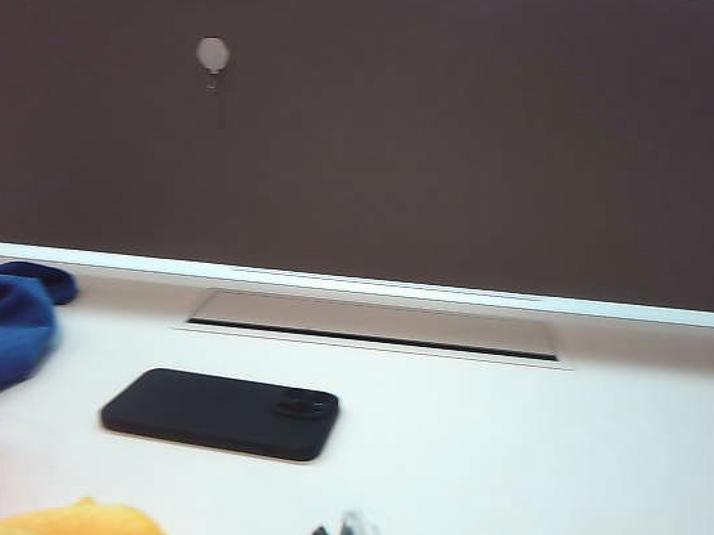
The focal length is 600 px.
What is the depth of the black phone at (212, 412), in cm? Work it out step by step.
Actual size ≈ 16.4 cm
Opposite edges: (115, 398), (330, 429)
Size in the image = √((330 - 115)² + (429 - 398)²) = 217 px
Distance from the camera = focal length × actual size / size in the image = 600 × 16.4 / 217 = 45.3 cm
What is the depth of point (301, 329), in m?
0.61
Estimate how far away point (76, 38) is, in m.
0.62
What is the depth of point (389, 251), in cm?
69.3
